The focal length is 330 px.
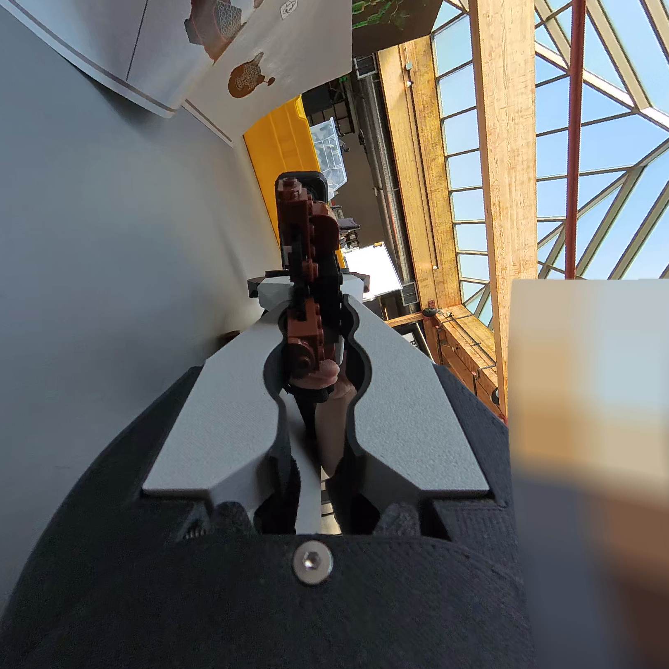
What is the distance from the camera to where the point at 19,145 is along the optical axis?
0.11 meters

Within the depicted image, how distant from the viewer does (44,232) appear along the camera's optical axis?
0.374 ft

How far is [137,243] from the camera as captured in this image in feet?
0.55

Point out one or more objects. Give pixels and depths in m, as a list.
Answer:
- grey table (55, 234): 0.119 m
- open instruction booklet (183, 19): 0.174 m

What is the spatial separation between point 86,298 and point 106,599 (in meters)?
0.12

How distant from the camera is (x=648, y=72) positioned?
4.86 meters

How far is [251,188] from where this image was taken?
1.557ft

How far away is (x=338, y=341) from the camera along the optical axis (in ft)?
0.47

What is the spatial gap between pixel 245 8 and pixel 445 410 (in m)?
0.26

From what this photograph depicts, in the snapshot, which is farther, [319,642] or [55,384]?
[55,384]

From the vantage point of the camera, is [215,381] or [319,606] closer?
[319,606]

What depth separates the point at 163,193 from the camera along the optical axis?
0.21 meters

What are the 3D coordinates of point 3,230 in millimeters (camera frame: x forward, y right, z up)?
(100, -104, 33)

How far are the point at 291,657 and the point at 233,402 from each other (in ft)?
0.17

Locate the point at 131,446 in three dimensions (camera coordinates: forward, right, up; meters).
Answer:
(0.071, -0.045, -0.024)

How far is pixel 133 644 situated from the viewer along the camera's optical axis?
0.04 m

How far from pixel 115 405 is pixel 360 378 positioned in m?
0.10

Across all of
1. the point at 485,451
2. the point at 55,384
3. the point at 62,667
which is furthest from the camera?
the point at 55,384
